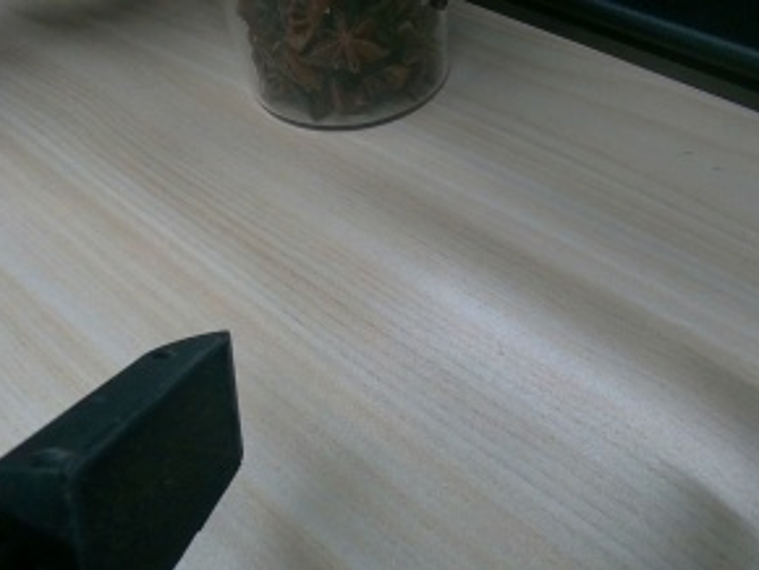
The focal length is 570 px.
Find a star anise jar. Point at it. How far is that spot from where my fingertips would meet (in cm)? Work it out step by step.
Where the fingertips would meet: at (502, 346), depth ~ 11.2 cm
Star anise jar: at (349, 56), depth ~ 15.4 cm
Forward = object depth - fingertip depth = 15.4 - 11.2 = 4.2 cm
Right of the fingertips ~ -3.8 cm
Down from the fingertips ~ -7.7 cm
Straight-line distance = sqrt(forward**2 + right**2 + down**2) = sqrt(4.2**2 + (-3.8)**2 + (-7.7)**2) = 9.6 cm
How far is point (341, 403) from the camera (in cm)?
11.8
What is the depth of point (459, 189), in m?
0.153
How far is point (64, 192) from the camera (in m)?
0.157
